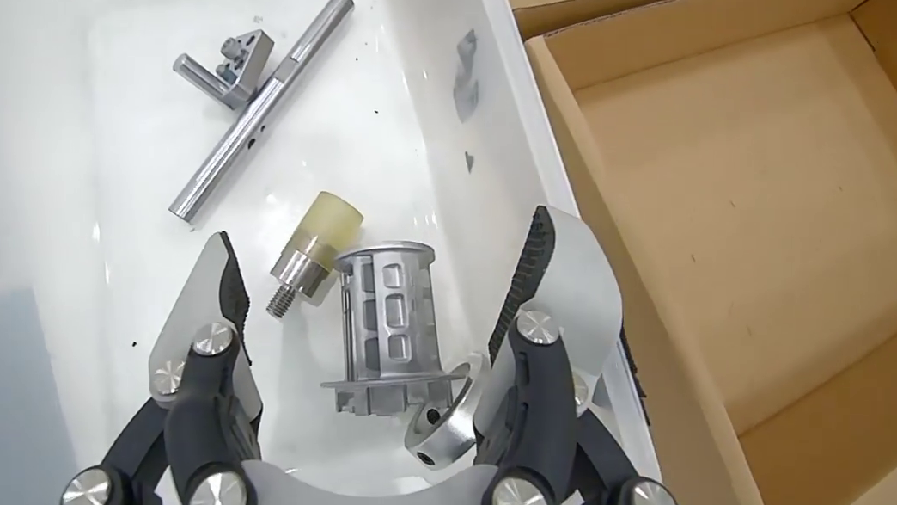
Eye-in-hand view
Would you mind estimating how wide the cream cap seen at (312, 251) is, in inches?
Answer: 0.9 inches
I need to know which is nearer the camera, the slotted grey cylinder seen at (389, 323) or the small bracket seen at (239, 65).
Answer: The slotted grey cylinder
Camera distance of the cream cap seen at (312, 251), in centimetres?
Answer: 18.6 centimetres
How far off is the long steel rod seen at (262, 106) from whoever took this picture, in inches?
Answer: 8.6 inches
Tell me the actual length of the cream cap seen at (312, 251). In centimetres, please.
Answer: 6.3 centimetres
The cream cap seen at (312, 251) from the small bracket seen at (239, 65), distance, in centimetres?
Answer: 10.7 centimetres
